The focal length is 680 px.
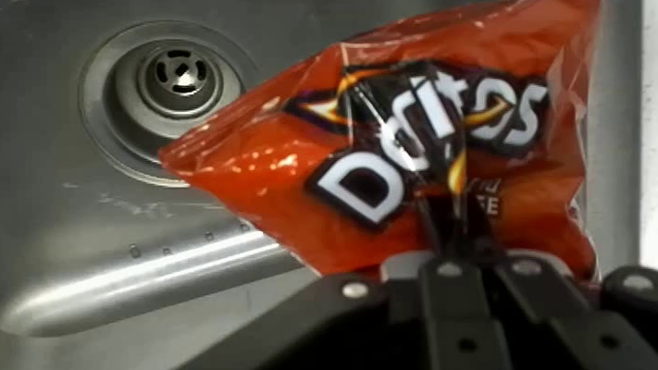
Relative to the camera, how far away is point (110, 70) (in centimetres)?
40.9

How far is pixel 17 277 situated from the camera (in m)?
0.47

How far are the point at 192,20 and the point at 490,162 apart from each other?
284 millimetres

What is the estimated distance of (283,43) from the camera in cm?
40.4

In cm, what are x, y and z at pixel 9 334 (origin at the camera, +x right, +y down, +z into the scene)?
(-21.6, 10.1, 46.0)

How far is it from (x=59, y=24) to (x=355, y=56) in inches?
11.28

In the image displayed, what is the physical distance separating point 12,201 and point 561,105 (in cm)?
39.3

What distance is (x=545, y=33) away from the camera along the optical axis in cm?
14.8

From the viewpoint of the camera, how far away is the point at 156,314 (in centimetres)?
46.9

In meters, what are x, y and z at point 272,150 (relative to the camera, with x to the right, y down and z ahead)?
(-0.013, -0.008, 0.151)

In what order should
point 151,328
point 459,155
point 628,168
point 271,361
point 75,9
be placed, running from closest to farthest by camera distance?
point 271,361
point 459,155
point 628,168
point 75,9
point 151,328

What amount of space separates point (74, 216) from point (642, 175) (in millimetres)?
350

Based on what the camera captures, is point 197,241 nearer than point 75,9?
No

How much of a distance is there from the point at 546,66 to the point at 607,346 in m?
0.07

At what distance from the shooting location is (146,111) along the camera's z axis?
44.5 cm

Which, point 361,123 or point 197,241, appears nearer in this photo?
point 361,123

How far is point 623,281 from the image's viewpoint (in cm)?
11.9

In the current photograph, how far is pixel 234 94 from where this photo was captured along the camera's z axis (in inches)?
17.14

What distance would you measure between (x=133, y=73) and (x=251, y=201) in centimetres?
29.7

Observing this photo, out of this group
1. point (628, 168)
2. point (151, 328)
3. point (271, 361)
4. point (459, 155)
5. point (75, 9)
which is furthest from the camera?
point (151, 328)

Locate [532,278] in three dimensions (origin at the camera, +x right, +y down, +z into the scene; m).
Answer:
(0.037, 0.017, 0.122)

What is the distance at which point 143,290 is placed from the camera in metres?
0.47

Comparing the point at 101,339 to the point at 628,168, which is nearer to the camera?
the point at 628,168
